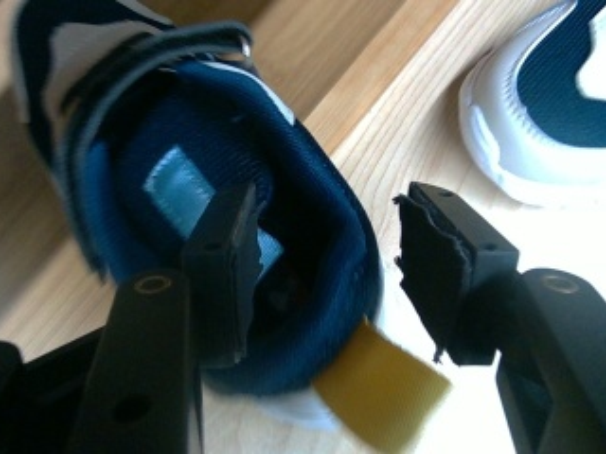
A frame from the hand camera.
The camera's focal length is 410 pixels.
Prompt: Pick the nearer of the spot at pixel (347, 67) and the spot at pixel (427, 280).
Response: the spot at pixel (427, 280)

Prompt: Q: distance between the spot at pixel (120, 335) and the spot at pixel (258, 103) (metres)? A rough figure will do.
Response: approx. 0.08 m

Prompt: How much distance separates the camera from the spot at pixel (120, 335) (metres)? A rough figure will do.
Response: approx. 0.06 m

Prompt: Which is nearer to the camera, would you say: the spot at pixel (258, 103) or the spot at pixel (269, 19)?
Response: the spot at pixel (258, 103)

Prompt: Which is nearer to us in this shot, the spot at pixel (105, 63) or the spot at pixel (529, 299)?
Response: the spot at pixel (529, 299)

Prompt: The spot at pixel (269, 19) is how far from the spot at pixel (105, 63) (metres)? A rough figure will do.
Response: approx. 0.12 m

Prompt: Could you work out the distance between the spot at pixel (427, 280) and the spot at pixel (529, 299) (metres)? A rough figure will do.
Response: approx. 0.03 m

